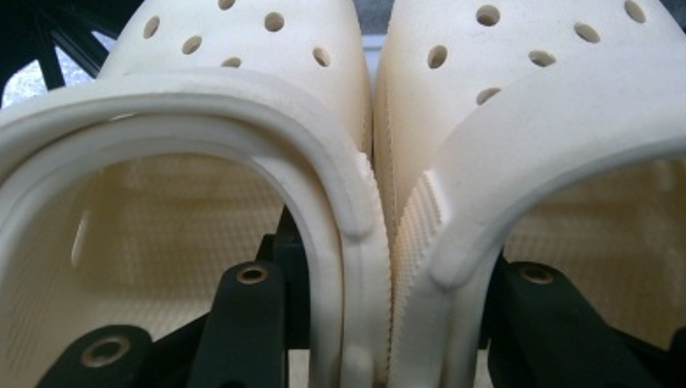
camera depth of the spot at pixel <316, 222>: 71 mm
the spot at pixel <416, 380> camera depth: 72 mm
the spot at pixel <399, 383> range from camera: 73 mm
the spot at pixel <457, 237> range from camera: 61 mm
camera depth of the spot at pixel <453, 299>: 66 mm
